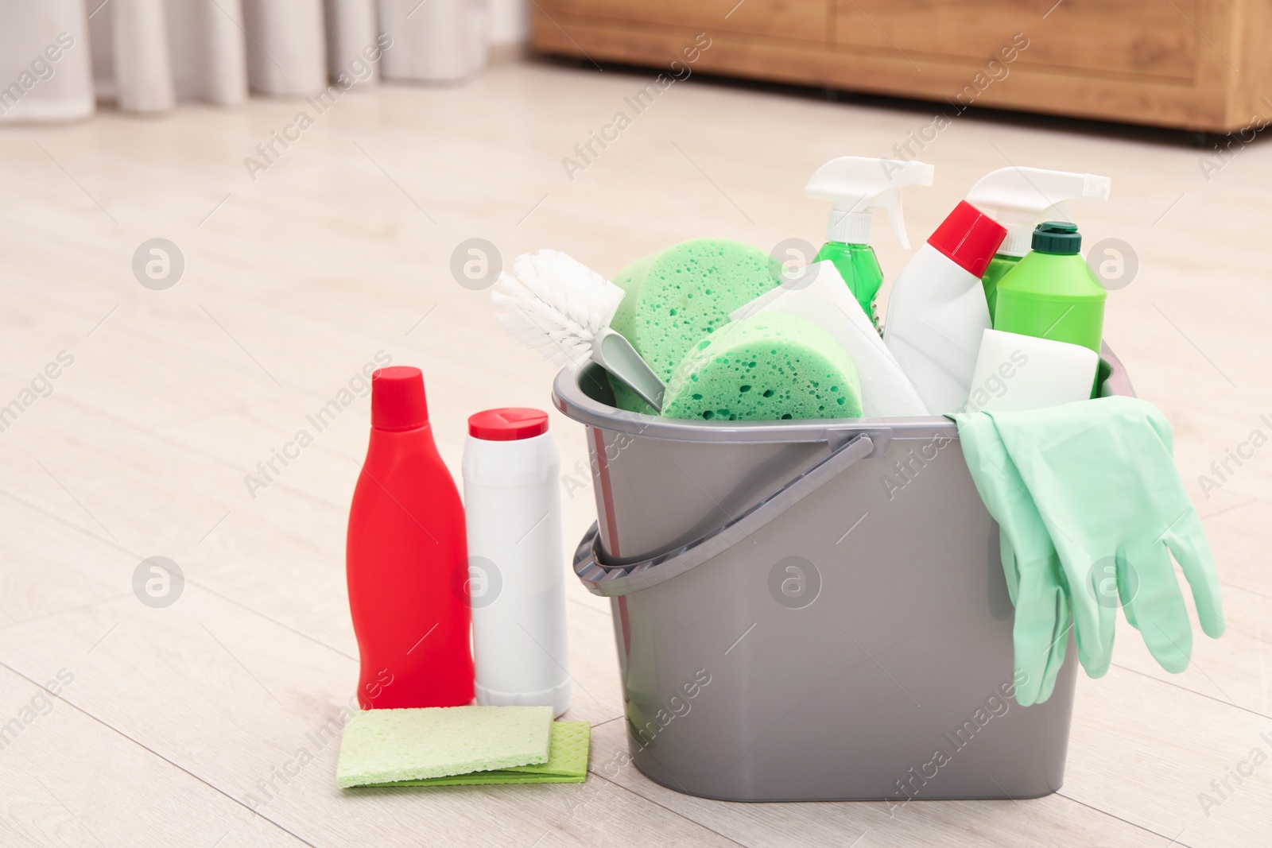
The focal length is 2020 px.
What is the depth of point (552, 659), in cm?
142.7
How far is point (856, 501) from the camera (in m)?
1.24
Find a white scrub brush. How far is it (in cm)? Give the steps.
Location: (570, 318)
Edges: (504, 272), (663, 392)
Apparent span = √((663 − 504)² + (392 − 272)²) = 199 px
Real span ≈ 13.0 cm
Depth = focal length × real span ÷ apparent span = 2020 × 13.0 ÷ 199 = 132.0 cm
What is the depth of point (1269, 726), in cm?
140.9
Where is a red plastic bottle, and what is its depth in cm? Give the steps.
Location: (409, 559)
Edges: (396, 366), (416, 705)
Apparent span = √((416 − 396)² + (705 − 366)²) = 340 px
Real span ≈ 23.6 cm
Depth = focal length × real span ÷ apparent span = 2020 × 23.6 ÷ 340 = 140.2 cm
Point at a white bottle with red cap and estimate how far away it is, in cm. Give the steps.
Location: (517, 559)
Edges: (506, 408), (525, 703)
Apparent span = √((525 − 506)² + (703 − 408)²) = 296 px
Real span ≈ 20.4 cm
Depth = focal length × real span ÷ apparent span = 2020 × 20.4 ÷ 296 = 139.2 cm
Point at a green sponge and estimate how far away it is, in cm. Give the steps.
Location: (440, 743)
Edges: (341, 753), (550, 730)
Apparent span = √((550 − 341)² + (753 − 730)²) = 210 px
Real span ≈ 14.2 cm
Depth = focal length × real span ÷ apparent span = 2020 × 14.2 ÷ 210 = 136.6 cm
